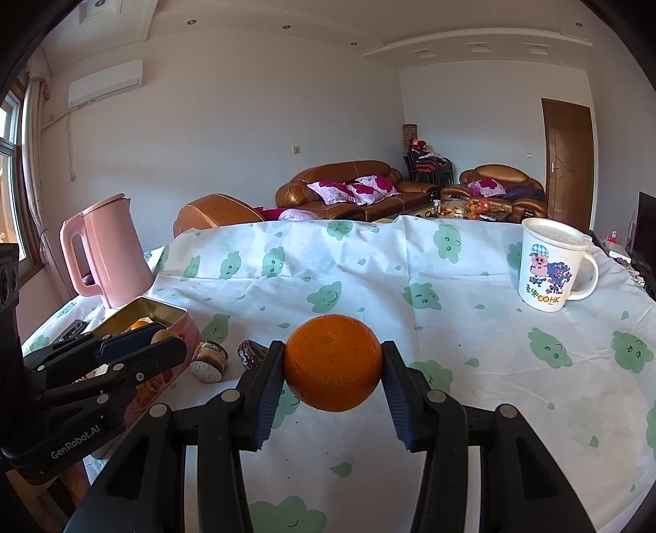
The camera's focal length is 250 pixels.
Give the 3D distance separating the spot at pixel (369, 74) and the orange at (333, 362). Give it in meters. 4.554 meters.
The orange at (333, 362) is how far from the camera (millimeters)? 99 millimeters.
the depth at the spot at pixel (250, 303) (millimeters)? 331 millimeters.
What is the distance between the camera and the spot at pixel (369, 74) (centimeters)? 303.6 centimeters.
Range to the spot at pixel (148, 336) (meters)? 0.140 meters.
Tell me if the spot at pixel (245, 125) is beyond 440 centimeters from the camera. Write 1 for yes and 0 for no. 0
